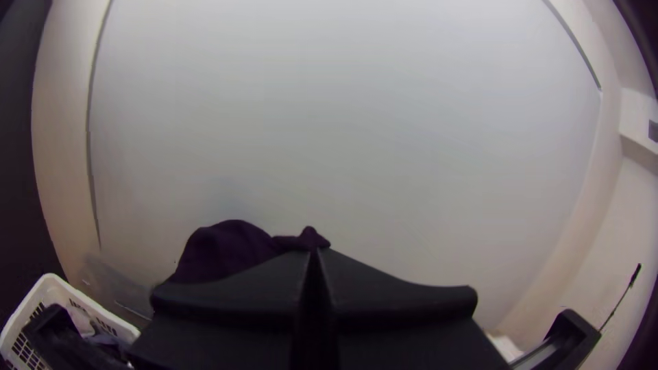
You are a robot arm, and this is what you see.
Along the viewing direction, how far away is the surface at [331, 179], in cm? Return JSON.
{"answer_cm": 51.2}
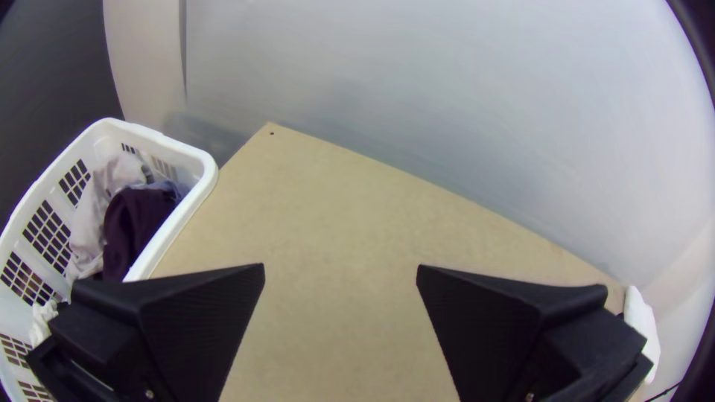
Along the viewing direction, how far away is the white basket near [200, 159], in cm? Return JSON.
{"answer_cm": 32.0}
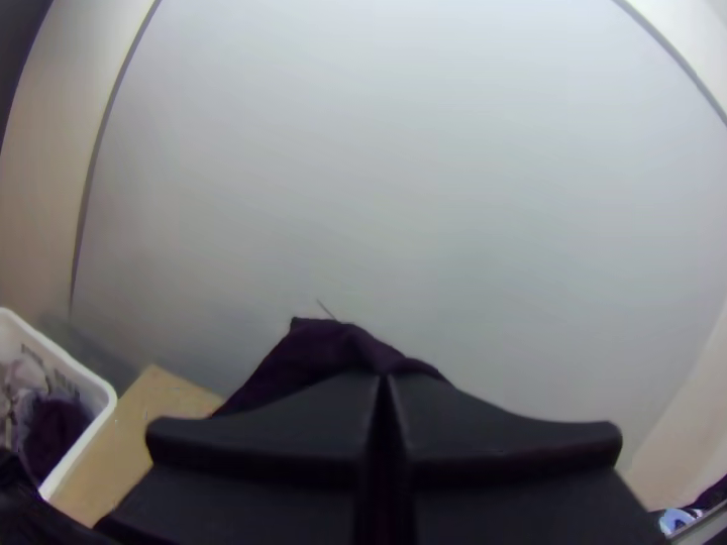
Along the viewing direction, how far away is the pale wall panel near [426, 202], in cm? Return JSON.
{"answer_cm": 65.3}
